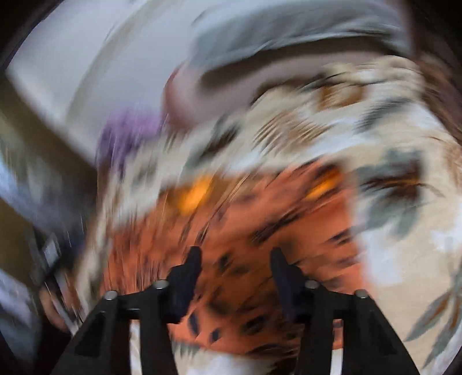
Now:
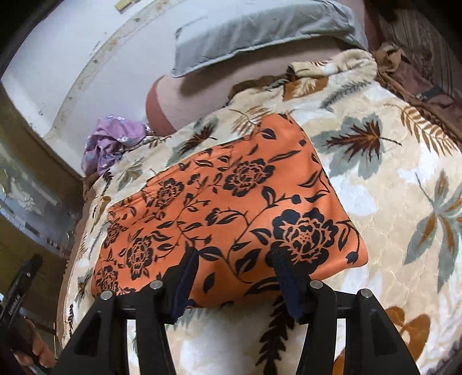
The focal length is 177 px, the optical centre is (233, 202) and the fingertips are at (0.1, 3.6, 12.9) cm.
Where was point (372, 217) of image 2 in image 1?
[393, 288]
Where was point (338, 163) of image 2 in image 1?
[372, 213]
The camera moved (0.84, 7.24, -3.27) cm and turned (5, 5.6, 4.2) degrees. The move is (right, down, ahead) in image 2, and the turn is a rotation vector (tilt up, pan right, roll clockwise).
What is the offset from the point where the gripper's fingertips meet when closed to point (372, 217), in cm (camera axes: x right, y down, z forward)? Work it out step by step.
Same point in image 1: (393, 288)
Lens distortion: too large to triangulate
Estimated depth ≈ 15.7 cm
Right of the camera ≈ 16.1 cm
Down from the camera ≈ 1.8 cm
From the fingertips = (right, down, depth) - fingertips = (16.1, 1.8, 15.7) - (0.1, 3.6, 12.9) = (16.0, -1.8, 2.8) cm
Would closing now pinch that exact spot? no
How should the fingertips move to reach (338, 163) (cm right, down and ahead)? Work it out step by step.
Same point in image 1: (372, 213)
Lens distortion: too large to triangulate
Estimated depth ≈ 21.7 cm
Right of the camera ≈ 15.0 cm
Down from the camera ≈ -5.6 cm
From the fingertips = (right, down, depth) - fingertips = (15.0, -5.6, 21.7) - (0.1, 3.6, 12.9) = (14.9, -9.2, 8.8) cm
Would closing now pinch that exact spot? no
